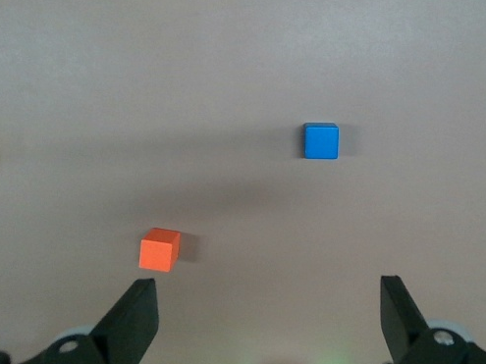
<question>Is the blue block at pixel column 321, row 135 left or right of the gripper, and by how much (cm)?</question>
<answer>right 5.5 cm</answer>
<question>in the cam frame, jaws up or down toward the blue block at pixel column 321, row 135</question>
<answer>up</answer>
<question>Along the direction of approach, how far does the blue block at pixel column 321, row 135 lie ahead of the tips (cm)?</question>
<answer>40.8 cm</answer>
